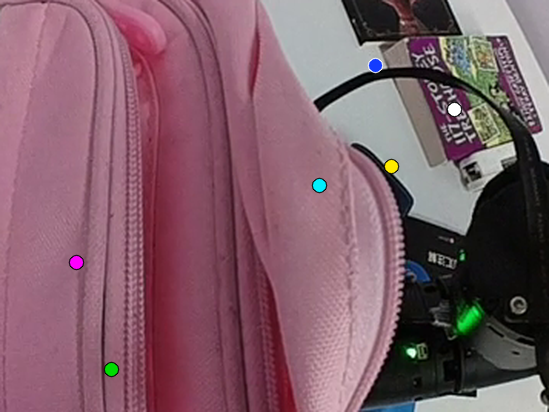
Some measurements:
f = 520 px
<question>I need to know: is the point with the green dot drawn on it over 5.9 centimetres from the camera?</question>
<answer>yep</answer>
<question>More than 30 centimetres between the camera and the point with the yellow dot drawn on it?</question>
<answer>yep</answer>
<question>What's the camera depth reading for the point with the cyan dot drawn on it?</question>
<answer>That's 10.7 centimetres.</answer>
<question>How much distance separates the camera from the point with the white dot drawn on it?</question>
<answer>Around 50.6 centimetres.</answer>
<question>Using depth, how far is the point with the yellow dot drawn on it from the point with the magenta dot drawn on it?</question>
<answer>Straight line: 38.4 centimetres.</answer>
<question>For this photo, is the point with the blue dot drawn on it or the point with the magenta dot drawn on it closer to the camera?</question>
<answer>Pretty sure it's the point with the magenta dot drawn on it.</answer>
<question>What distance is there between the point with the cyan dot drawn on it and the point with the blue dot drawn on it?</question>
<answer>~43.2 centimetres</answer>
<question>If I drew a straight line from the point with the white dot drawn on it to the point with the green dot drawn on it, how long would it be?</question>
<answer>About 46.1 centimetres apart.</answer>
